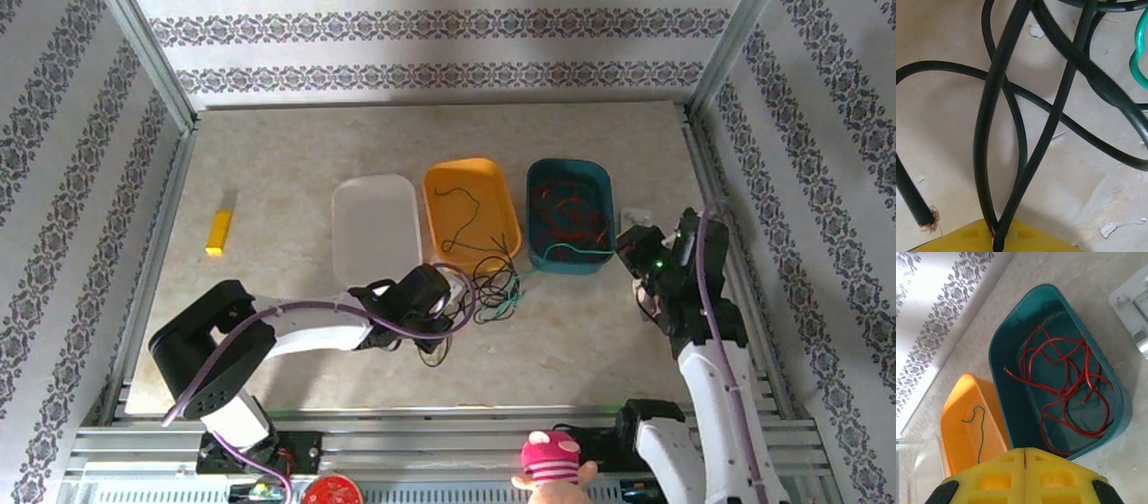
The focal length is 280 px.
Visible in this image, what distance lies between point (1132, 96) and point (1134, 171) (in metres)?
0.030

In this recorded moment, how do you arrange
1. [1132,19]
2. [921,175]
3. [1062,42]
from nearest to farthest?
[1062,42] → [921,175] → [1132,19]

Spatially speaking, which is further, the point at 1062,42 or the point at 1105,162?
the point at 1105,162

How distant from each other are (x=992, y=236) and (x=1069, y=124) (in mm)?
50

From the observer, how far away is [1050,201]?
0.343 ft

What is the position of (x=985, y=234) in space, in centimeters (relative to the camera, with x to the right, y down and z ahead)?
(-1.0, 3.1, 7.9)

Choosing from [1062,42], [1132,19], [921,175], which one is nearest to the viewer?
[1062,42]

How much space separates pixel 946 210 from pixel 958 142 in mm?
25

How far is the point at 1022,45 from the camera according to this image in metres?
0.110

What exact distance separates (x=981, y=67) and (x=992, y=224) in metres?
0.057

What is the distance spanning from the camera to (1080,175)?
0.353 feet

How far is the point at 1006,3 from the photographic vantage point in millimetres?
111

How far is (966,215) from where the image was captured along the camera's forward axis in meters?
0.099

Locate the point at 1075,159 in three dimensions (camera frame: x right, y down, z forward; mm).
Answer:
(20, 13, 108)

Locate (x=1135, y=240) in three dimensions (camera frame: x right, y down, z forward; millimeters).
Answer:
(43, 43, 108)

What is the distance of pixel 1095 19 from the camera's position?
4.51 inches

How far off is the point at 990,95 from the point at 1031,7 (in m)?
0.022

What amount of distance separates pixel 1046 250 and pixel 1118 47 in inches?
3.31

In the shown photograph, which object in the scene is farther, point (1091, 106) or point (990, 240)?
point (1091, 106)

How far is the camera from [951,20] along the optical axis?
10.6cm

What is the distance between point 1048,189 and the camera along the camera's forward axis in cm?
10.5

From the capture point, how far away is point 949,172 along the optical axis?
10.0cm
